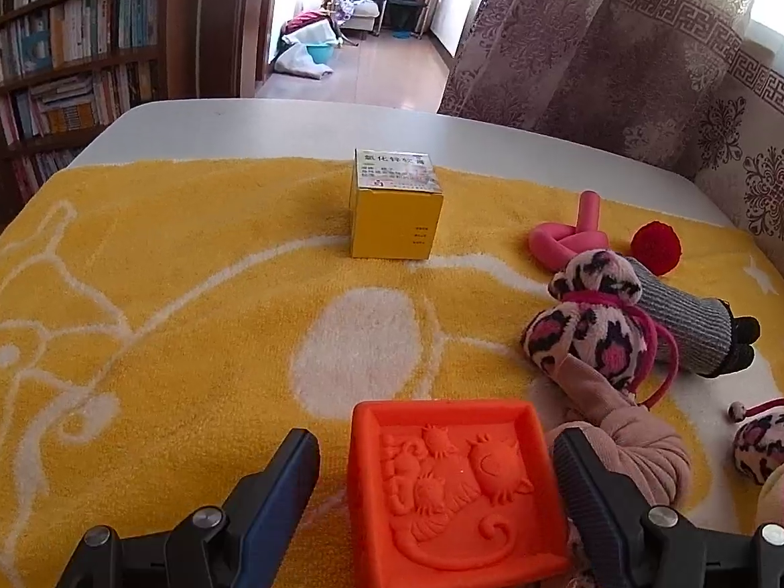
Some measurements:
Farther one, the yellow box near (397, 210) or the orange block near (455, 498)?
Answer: The yellow box is farther.
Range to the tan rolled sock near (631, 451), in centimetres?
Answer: About 13.2 centimetres from the camera.
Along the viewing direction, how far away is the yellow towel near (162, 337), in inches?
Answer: 6.1 inches from the camera.
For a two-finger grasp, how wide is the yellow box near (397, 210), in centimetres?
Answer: About 4.6 centimetres across.
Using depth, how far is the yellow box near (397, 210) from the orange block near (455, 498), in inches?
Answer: Just about 5.9 inches.
